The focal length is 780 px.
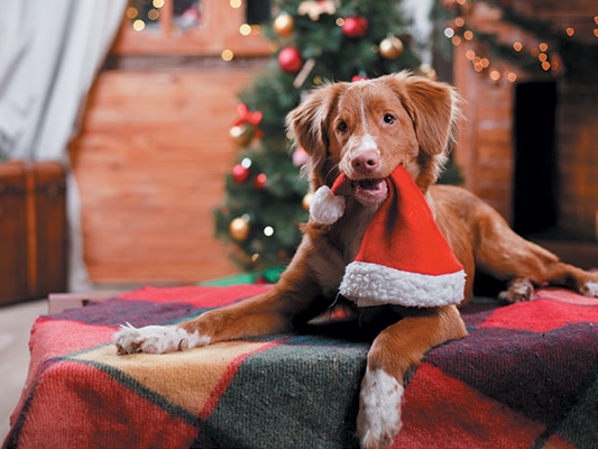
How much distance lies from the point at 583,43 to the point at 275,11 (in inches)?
58.0

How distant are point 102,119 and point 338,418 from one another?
11.2ft

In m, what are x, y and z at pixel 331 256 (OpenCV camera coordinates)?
(0.08, 0.07, 1.84)

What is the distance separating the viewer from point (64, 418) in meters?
1.50

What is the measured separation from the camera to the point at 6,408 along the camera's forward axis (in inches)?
97.3

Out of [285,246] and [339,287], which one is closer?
[339,287]

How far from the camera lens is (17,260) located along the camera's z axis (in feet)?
13.5

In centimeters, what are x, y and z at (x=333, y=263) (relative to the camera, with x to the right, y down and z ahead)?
(8, 9, 183)

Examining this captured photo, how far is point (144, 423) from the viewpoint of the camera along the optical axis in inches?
59.1

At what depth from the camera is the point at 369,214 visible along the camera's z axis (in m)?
1.80

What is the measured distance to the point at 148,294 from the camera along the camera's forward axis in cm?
232

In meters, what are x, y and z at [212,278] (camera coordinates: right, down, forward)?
(-0.51, 0.32, 4.63)

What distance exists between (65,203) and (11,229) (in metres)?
0.41

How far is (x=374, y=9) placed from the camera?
11.9ft

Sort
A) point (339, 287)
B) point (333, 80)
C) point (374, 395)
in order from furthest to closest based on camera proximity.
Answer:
point (333, 80), point (339, 287), point (374, 395)

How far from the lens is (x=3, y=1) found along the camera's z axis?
4.36 metres

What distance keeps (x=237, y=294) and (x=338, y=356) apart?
0.74 m

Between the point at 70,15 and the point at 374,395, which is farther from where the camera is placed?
the point at 70,15

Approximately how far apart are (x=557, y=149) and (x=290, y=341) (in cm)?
271

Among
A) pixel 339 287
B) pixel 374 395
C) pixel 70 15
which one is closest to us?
pixel 374 395

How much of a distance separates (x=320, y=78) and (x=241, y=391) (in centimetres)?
236

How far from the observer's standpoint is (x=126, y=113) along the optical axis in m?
4.55

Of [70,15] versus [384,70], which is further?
[70,15]
